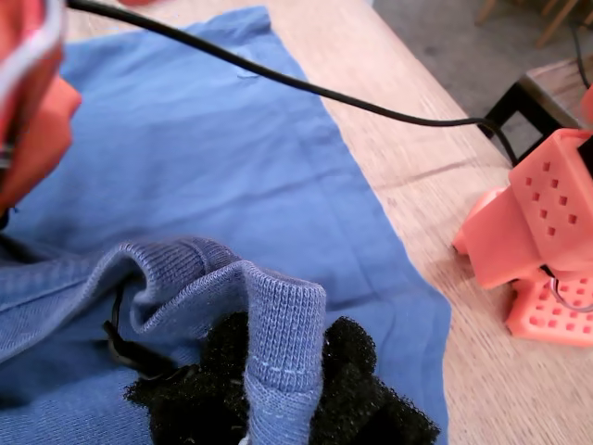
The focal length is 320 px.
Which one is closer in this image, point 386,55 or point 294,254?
point 294,254

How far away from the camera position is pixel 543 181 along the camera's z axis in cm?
13.4

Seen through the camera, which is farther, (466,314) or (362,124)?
(362,124)

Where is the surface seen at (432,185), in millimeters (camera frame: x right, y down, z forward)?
(103, -25, 249)

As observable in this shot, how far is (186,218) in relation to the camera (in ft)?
0.706

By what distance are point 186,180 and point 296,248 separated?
0.306 feet

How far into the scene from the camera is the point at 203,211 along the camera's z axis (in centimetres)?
21.9

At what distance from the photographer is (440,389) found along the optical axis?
17.8 centimetres

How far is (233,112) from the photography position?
0.268m

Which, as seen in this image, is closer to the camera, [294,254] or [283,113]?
[294,254]

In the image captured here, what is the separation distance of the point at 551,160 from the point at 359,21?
0.948 feet

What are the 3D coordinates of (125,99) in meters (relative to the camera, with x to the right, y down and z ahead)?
(-0.140, -0.097, 0.264)

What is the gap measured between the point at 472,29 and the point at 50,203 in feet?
7.555

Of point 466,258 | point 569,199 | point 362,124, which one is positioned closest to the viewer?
point 569,199

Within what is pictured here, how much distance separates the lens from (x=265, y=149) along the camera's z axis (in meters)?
0.250

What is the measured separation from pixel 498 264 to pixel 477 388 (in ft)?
0.241

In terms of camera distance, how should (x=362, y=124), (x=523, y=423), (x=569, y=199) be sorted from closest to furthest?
(x=569, y=199), (x=523, y=423), (x=362, y=124)

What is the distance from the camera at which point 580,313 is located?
0.193 meters

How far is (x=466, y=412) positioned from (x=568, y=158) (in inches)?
5.44

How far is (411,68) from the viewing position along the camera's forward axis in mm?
316

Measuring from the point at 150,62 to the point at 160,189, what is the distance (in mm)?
140

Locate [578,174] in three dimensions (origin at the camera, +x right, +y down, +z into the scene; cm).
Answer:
(10.4, -1.6, 12.0)

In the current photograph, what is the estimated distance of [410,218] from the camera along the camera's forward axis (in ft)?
0.764
